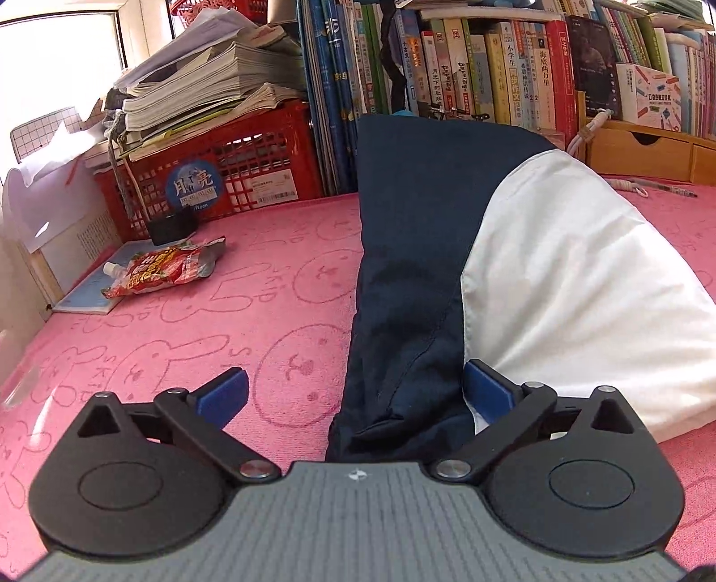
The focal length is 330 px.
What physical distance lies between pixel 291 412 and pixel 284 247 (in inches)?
7.95

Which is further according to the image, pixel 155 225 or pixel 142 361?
pixel 155 225

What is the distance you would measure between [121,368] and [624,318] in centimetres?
32.9

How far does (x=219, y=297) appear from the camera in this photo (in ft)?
0.883

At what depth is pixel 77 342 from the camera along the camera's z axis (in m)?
0.251

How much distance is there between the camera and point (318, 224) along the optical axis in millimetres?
358

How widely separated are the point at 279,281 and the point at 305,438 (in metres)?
0.151

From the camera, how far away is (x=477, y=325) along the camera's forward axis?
153 mm

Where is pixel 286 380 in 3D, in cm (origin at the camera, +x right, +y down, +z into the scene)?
(-3.9, 5.0, 18.0)

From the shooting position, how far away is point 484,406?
0.370 feet

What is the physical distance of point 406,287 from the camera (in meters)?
0.160

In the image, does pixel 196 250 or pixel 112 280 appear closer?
pixel 196 250

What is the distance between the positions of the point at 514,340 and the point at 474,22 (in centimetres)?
42.9

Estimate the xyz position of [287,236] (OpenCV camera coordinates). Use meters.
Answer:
(-0.075, -0.058, 0.351)

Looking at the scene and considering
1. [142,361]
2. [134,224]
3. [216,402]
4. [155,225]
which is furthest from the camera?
[134,224]

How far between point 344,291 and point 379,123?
0.454 feet

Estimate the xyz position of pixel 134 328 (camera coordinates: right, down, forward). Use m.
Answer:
(-0.201, 0.034, 0.253)

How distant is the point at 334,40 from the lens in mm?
314

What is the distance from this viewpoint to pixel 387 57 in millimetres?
335

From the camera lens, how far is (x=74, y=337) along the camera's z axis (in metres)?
0.261

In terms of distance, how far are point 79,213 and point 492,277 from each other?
0.568 m

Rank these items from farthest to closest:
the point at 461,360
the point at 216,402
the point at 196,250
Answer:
the point at 196,250, the point at 461,360, the point at 216,402

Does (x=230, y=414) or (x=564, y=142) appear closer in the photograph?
(x=230, y=414)
